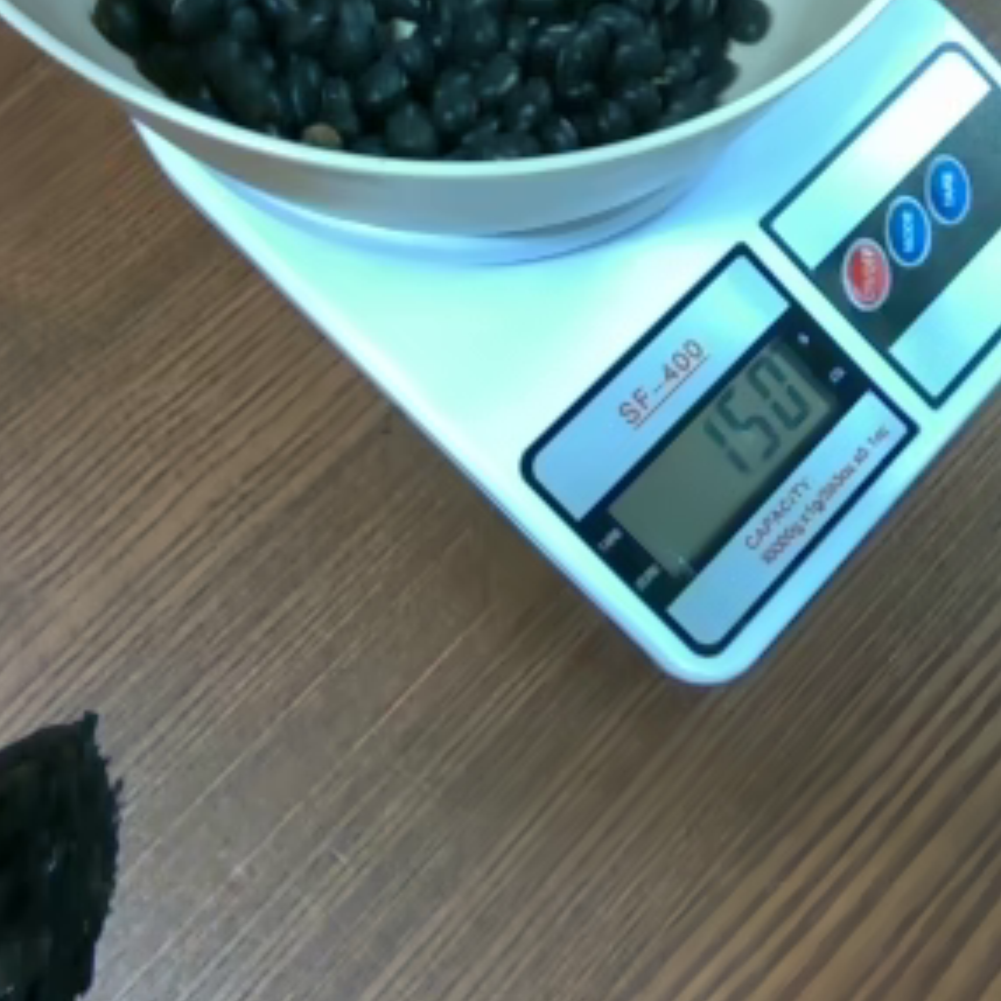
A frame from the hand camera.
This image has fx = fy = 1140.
1. Confirm or deny: the display @ 729,456 is wider than 1 centimetre.
a: Yes
b: No
a: Yes
2. Longest side of the display @ 729,456 — how long?
a: 2 centimetres
b: 1 centimetre
c: 5 centimetres
d: 10 centimetres
c: 5 centimetres
